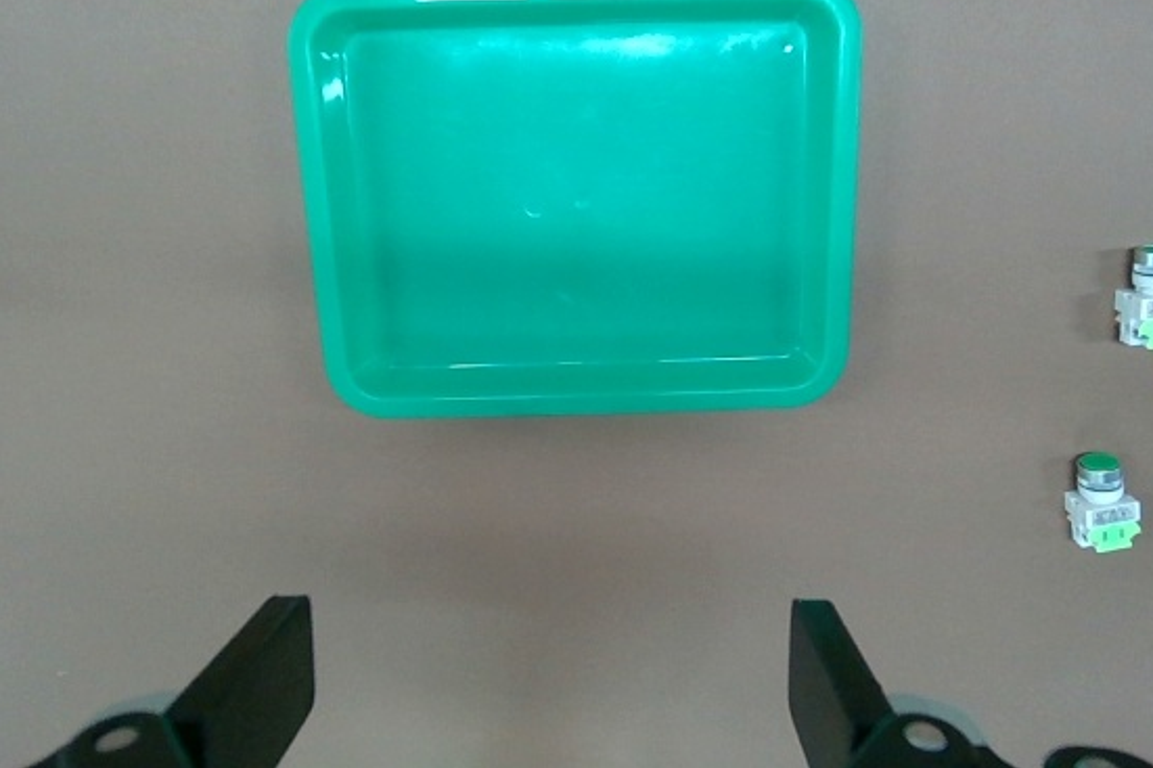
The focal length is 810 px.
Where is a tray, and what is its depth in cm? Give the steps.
Pixel: (578, 185)
Opposite edges: (305, 201), (853, 188)
Span in the image = sqrt((853 - 305)^2 + (201 - 188)^2) = 548 px
Physical span ≈ 33.0 cm
Distance = focal length * physical span / span in the image = 810 * 33.0 / 548 = 48.8 cm
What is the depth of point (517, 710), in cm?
61.5
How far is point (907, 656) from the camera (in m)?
0.607
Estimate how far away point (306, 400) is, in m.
0.550
